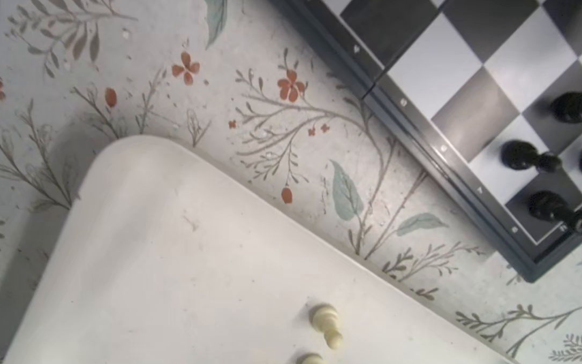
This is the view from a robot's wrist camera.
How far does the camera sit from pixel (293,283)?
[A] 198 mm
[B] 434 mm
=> A
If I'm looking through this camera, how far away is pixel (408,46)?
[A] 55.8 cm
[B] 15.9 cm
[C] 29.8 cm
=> B
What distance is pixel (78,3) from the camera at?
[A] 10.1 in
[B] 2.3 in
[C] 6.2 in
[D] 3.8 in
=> C
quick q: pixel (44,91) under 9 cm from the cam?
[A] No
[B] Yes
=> A
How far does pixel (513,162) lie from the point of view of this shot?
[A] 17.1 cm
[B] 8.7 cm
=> A
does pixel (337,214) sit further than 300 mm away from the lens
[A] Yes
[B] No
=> B
